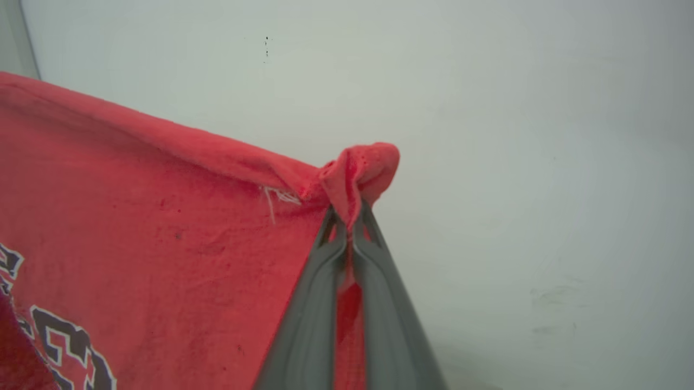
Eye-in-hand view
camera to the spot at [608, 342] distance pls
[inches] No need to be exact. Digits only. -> 20
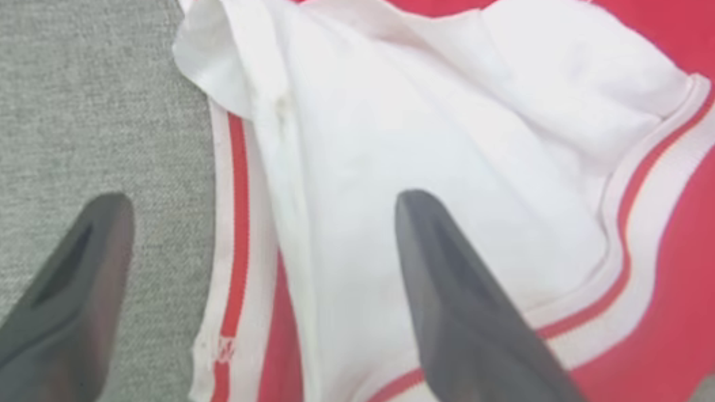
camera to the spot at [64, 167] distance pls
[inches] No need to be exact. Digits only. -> 6
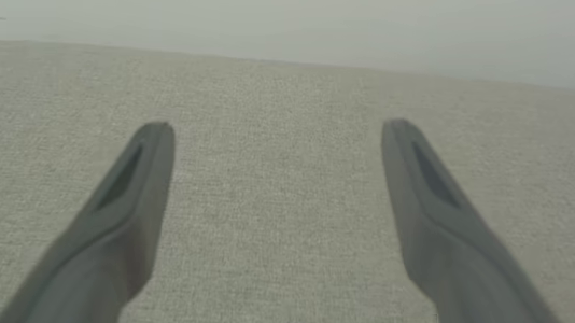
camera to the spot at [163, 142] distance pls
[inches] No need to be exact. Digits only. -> 4
